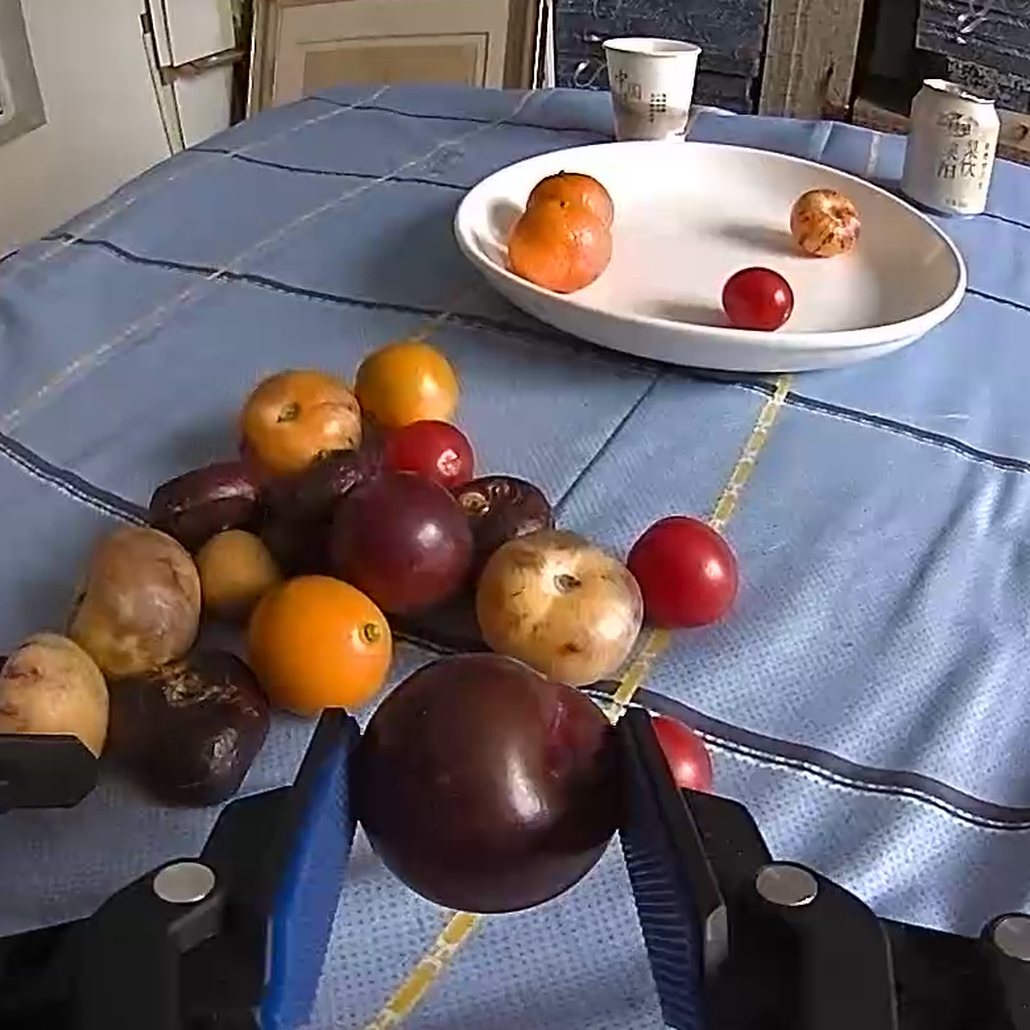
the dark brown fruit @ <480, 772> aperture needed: 3.8 centimetres
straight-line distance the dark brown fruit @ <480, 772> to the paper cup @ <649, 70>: 55.9 centimetres
